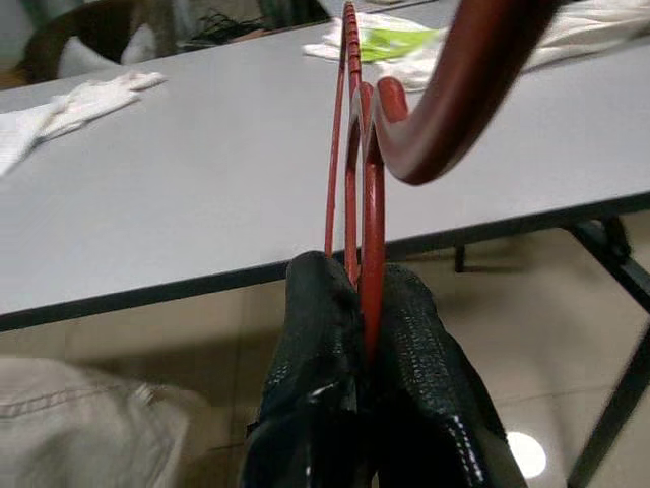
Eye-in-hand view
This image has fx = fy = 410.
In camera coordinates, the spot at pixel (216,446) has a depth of 36.4 inches.
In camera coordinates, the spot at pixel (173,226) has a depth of 14.3 inches.
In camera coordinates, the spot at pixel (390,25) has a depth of 26.6 inches.
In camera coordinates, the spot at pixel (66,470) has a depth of 10.1 inches.
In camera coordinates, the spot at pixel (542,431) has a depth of 32.9 inches.
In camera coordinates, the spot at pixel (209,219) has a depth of 14.3 inches.
